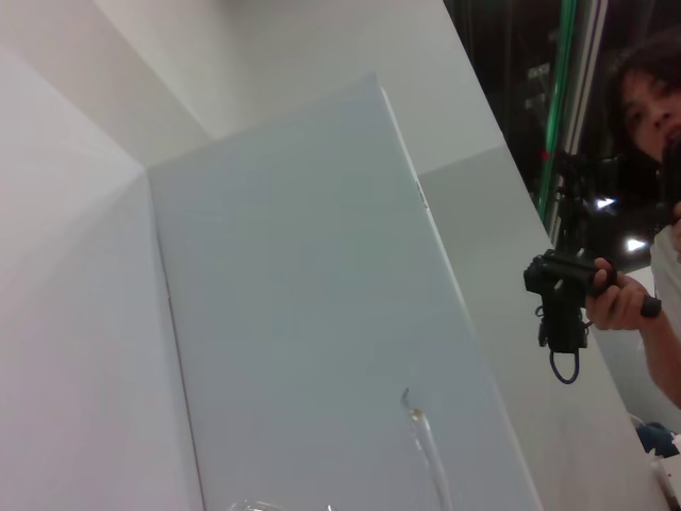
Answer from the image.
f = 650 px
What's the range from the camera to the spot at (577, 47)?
roughly 4.71 meters
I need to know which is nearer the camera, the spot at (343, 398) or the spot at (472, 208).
the spot at (343, 398)
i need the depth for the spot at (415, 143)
roughly 2.14 meters
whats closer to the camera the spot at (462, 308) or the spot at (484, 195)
the spot at (462, 308)
